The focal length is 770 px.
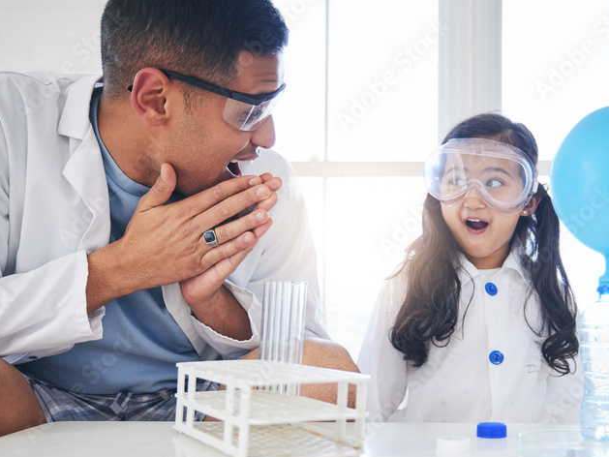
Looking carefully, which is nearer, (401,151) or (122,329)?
(122,329)

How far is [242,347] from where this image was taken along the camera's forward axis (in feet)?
4.59

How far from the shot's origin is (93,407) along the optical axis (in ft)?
4.70

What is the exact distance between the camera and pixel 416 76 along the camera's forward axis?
305 cm

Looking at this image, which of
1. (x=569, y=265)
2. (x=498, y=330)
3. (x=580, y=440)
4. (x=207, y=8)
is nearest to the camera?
(x=580, y=440)

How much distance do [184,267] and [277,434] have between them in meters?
0.43

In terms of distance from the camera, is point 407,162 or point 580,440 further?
point 407,162

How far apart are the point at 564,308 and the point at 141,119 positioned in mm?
1057

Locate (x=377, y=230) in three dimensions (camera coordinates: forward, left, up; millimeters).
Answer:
(3022, -287, -10)

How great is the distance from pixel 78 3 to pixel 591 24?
201cm

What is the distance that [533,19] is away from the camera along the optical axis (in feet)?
9.96

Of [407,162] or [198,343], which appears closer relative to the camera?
[198,343]

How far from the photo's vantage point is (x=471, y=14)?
296 centimetres

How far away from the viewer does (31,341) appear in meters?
1.17

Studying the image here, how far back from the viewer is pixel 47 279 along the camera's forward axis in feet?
3.82

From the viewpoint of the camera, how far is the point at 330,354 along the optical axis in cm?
121

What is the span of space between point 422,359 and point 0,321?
960 mm

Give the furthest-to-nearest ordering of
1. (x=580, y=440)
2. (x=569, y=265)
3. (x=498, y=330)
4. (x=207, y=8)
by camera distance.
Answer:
(x=569, y=265), (x=498, y=330), (x=207, y=8), (x=580, y=440)

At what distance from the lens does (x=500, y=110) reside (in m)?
2.94

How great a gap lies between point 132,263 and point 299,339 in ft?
1.13

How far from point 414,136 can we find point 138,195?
173 centimetres

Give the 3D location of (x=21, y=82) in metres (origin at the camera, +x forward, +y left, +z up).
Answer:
(1.49, 0.54, 0.28)

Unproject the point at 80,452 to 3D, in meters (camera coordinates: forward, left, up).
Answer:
(0.85, 0.24, -0.25)
